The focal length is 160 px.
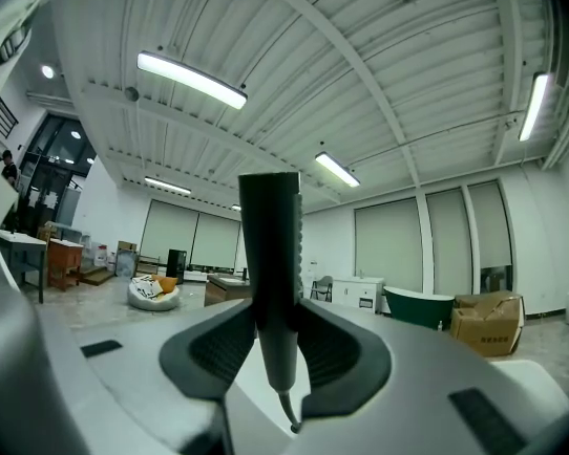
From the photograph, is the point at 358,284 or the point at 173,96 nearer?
the point at 173,96

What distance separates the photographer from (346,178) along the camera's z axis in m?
2.649

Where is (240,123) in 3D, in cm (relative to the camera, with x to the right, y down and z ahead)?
(-61.2, -149.1, 195.2)

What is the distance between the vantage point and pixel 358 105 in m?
1.536

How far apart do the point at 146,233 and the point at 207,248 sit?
84.64 inches

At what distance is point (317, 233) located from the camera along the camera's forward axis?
4.768 meters

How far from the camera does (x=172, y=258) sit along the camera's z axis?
398.5 cm

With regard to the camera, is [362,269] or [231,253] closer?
[362,269]

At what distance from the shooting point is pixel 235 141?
86.18 inches

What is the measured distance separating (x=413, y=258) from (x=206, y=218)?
6216 millimetres

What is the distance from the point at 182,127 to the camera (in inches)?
67.31

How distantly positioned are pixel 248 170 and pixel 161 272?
422.6 cm

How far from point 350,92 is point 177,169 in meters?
3.727

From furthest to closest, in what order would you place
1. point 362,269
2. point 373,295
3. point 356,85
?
point 362,269 > point 373,295 > point 356,85

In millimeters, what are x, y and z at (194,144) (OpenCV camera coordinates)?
(-1581, -1474, 2352)

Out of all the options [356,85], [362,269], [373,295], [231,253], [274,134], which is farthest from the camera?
[231,253]

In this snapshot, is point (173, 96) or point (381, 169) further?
point (381, 169)

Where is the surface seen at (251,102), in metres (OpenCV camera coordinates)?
(-0.397, -1.553, 1.615)

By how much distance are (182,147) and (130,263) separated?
3.467 meters

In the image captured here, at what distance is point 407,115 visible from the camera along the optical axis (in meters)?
1.501

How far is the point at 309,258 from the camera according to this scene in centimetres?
479.3

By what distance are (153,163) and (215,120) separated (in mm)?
2249

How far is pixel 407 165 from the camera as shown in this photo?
2.470 m
